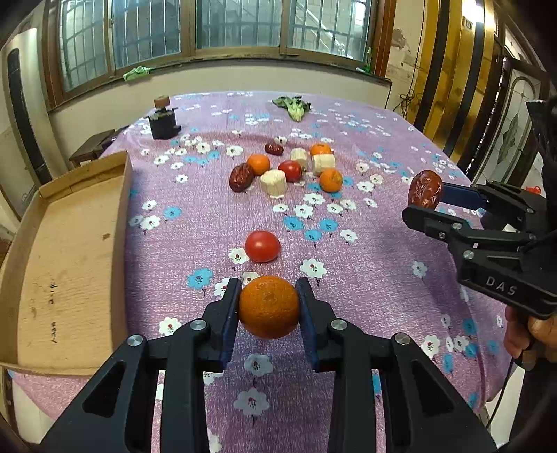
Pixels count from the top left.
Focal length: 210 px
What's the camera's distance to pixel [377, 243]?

approx. 22.6 centimeters

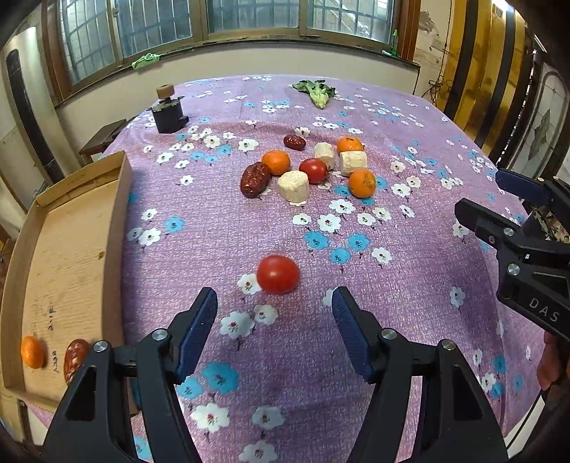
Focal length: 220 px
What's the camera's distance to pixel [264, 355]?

approx. 13.9 centimeters

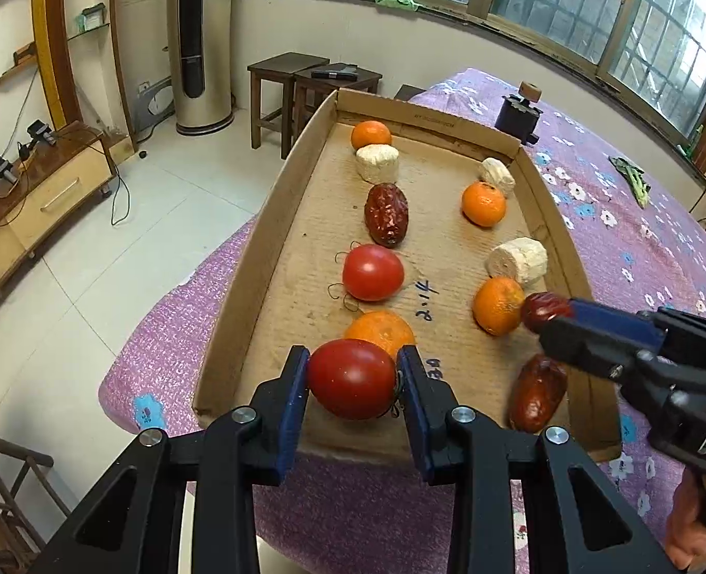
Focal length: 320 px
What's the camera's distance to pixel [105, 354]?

approx. 80.9 centimeters

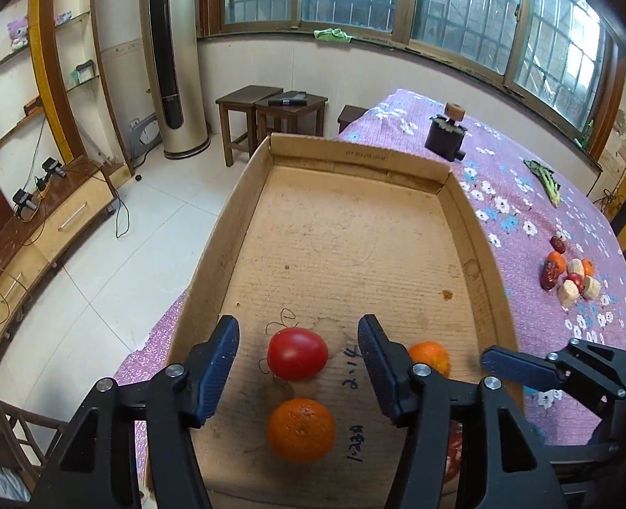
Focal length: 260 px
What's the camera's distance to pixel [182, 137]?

approx. 149.5 centimeters

